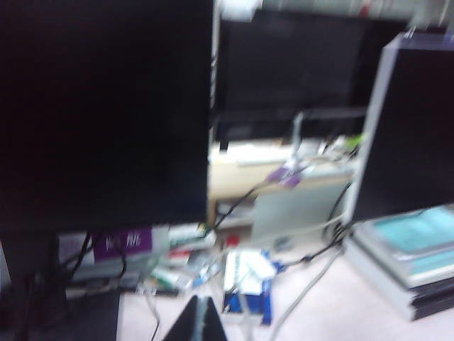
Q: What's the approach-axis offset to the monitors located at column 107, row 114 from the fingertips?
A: 0.290 metres
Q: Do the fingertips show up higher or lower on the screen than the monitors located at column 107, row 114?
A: lower
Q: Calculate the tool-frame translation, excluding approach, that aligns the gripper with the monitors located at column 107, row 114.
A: left 0.138 metres / down 0.043 metres
